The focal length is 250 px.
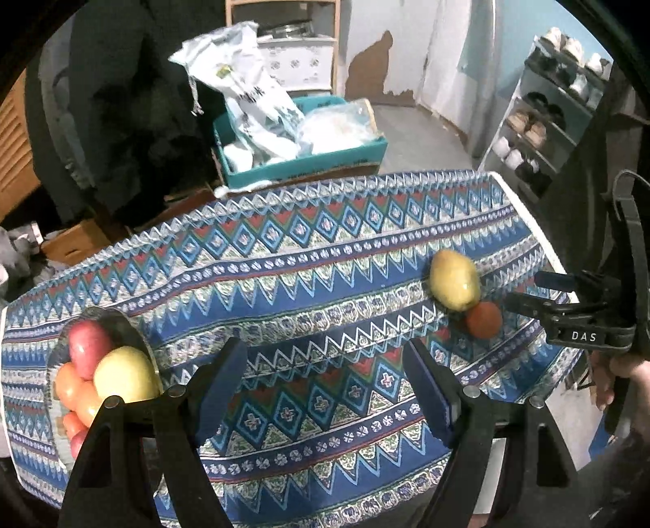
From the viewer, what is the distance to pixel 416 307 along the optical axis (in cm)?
28.8

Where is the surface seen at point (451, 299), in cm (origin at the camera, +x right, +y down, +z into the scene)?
(14.7, 2.9, 25.8)

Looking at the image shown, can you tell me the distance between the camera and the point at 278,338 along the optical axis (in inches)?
9.61

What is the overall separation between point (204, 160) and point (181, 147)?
110 millimetres

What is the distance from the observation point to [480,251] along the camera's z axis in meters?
0.341

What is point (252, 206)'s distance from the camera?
314 mm

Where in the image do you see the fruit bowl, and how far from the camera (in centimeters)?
(122, 321), 19.7 centimeters

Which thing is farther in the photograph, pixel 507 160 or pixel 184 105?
pixel 507 160

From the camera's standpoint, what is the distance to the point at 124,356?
0.171 m

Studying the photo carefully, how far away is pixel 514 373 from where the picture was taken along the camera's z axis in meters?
0.228

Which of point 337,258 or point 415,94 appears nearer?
point 337,258

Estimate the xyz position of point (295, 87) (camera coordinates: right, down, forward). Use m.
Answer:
(-0.079, -0.520, 0.552)

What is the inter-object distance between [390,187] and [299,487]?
1.297 feet

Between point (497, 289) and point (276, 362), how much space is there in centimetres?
32.2

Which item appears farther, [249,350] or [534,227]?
[534,227]

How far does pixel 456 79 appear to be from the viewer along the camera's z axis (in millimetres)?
1086

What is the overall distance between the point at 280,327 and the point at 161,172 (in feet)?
1.787

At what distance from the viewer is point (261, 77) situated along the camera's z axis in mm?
429
